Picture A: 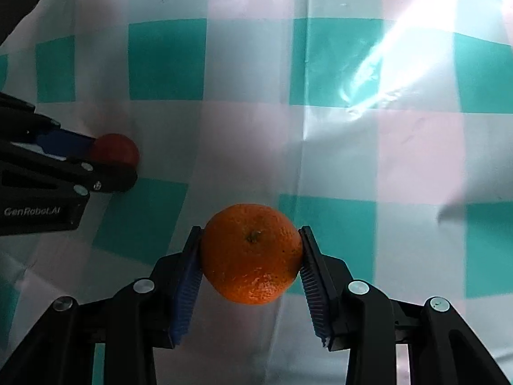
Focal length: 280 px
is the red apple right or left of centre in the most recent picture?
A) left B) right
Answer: A)
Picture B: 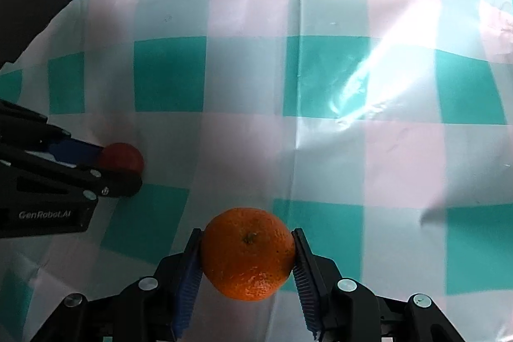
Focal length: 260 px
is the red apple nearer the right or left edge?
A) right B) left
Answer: B)
